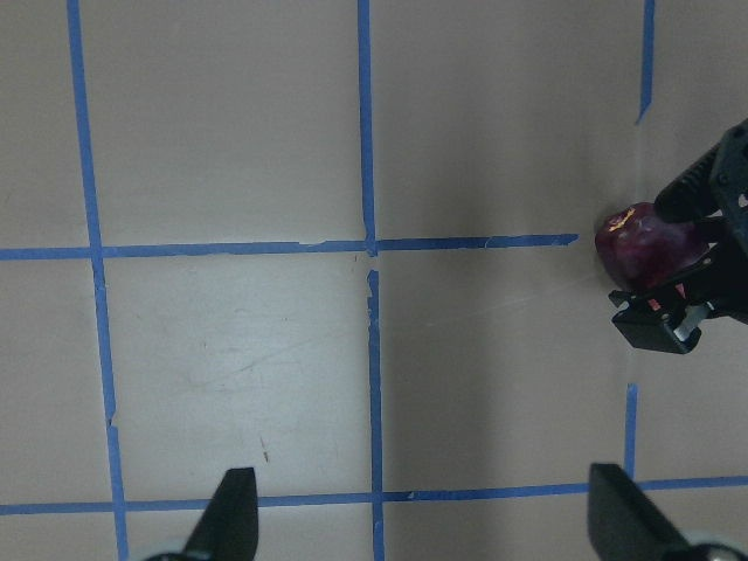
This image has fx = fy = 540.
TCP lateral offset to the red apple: 0.194m to the right
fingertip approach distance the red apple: 0.274m
